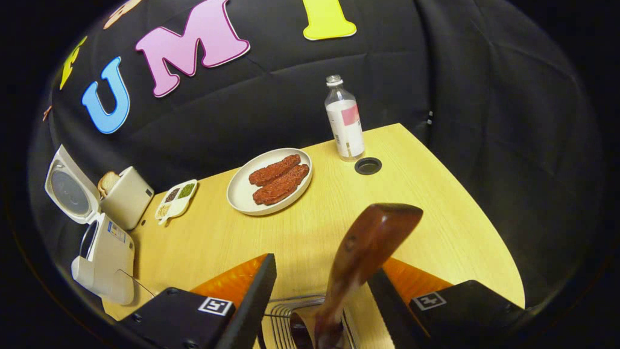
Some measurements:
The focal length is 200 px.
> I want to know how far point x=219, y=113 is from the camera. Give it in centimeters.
approx. 51.4 centimetres
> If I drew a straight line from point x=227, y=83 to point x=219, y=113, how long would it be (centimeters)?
approx. 11.0 centimetres
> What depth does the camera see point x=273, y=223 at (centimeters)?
approx. 32.3 centimetres
